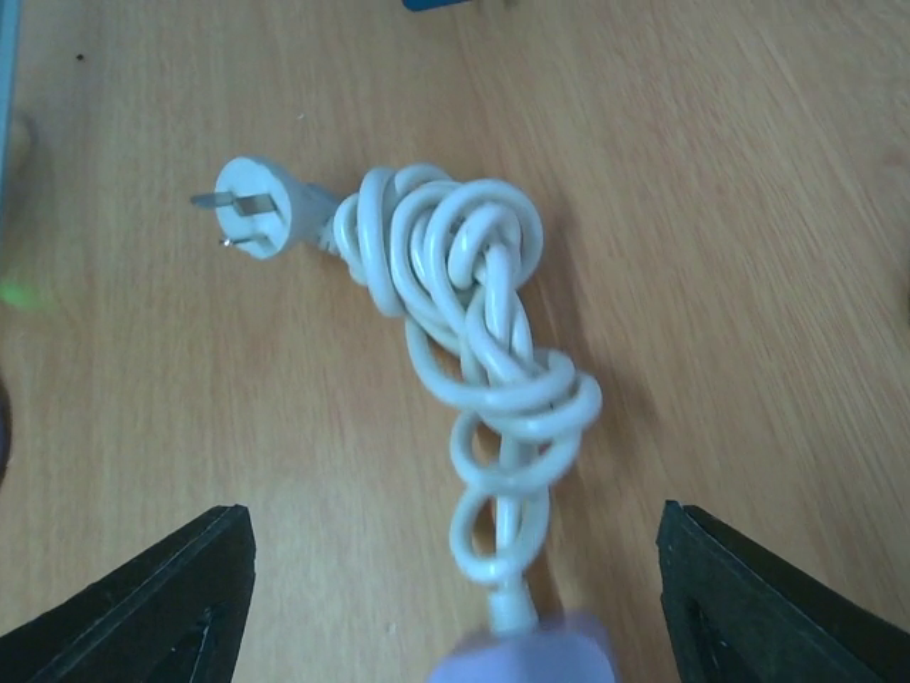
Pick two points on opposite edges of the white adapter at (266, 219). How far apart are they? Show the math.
Physical size ≈ 3.2 cm
Edges: (249, 254), (289, 176)
Size in pixels = √((289 - 249)² + (254 - 176)²) = 88 px
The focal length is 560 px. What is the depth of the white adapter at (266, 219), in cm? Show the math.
Distance from the camera = focal length · physical size / size in pixels = 560 · 3.2 / 88 = 20.4 cm
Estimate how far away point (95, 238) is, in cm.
26.1
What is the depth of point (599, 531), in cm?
17.2
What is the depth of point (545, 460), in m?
0.150
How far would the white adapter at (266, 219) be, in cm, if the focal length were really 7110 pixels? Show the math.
Distance from the camera = focal length · physical size / size in pixels = 7110 · 3.2 / 88 = 258.5 cm
